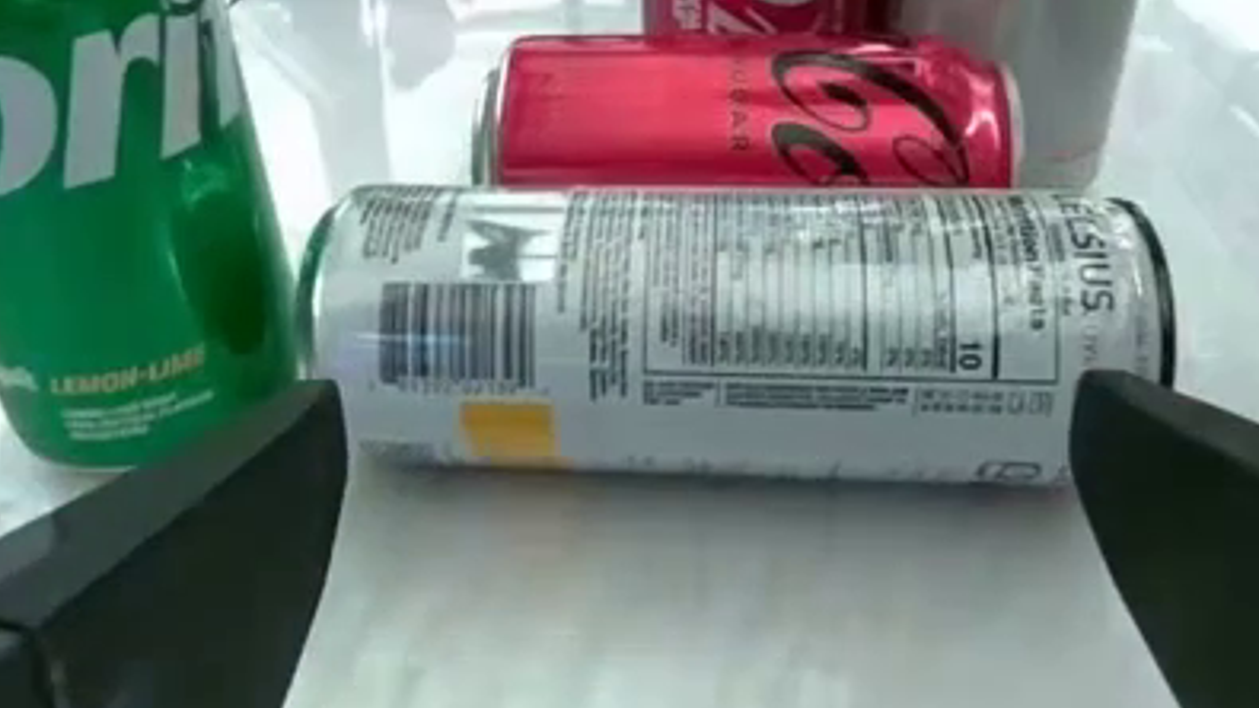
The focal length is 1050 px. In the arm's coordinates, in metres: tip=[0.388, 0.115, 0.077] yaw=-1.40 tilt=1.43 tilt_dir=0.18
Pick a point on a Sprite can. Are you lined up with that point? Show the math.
Sprite can: at (55, 138)
Going straight down, the gripper lands: below the image
Error right in the image ≈ -0.104 m
Error up in the image ≈ 0.079 m
Image right, in the arm's axes = (cos(yaw), sin(yaw)) = (cos(-1.40), sin(-1.40)) = (0.170, -0.985)
Image up, in the arm's axes = (-sin(yaw), cos(yaw)) = (0.985, 0.170)
Move = error right * image right + error up * image up = -0.104 * (0.170, -0.985) + 0.079 * (0.985, 0.170) = (0.060, 0.116) m
Goal = tip + move = (0.388, 0.115) + (0.060, 0.116) = (0.448, 0.231) m
Distance to move = sqrt(0.060^2 + 0.116^2) = 0.131 m
Lined up (within 0.02 m)? 0.131 >= 0.02, so no
